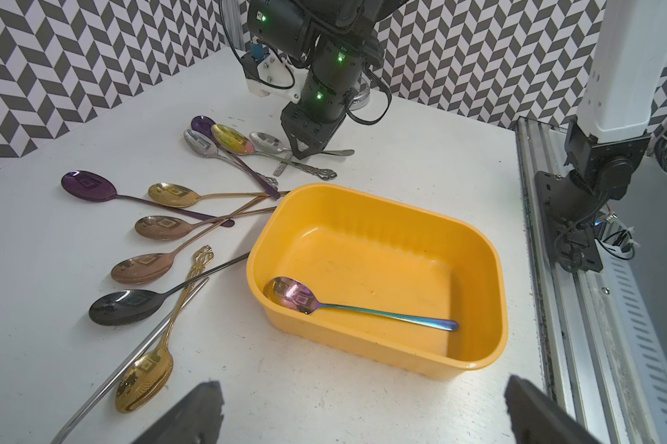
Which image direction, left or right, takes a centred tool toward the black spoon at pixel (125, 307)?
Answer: Left
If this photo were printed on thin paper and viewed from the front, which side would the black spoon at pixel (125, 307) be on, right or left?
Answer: Left
